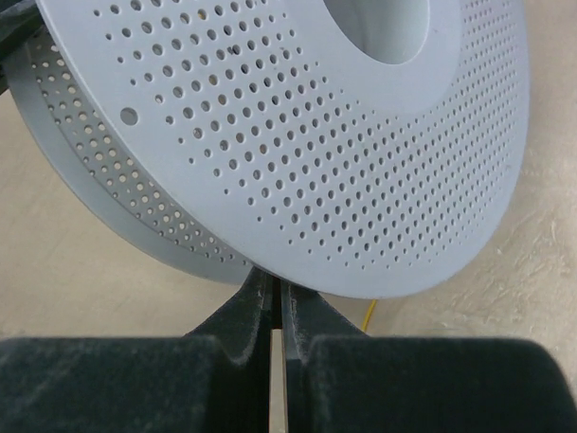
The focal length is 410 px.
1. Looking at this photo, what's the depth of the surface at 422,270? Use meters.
0.128
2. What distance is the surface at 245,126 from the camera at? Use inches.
3.7
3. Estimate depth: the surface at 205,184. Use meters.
0.086
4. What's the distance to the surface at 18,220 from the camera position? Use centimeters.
31.2
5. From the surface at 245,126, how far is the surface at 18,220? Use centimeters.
29.6
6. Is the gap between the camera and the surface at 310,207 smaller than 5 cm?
nope
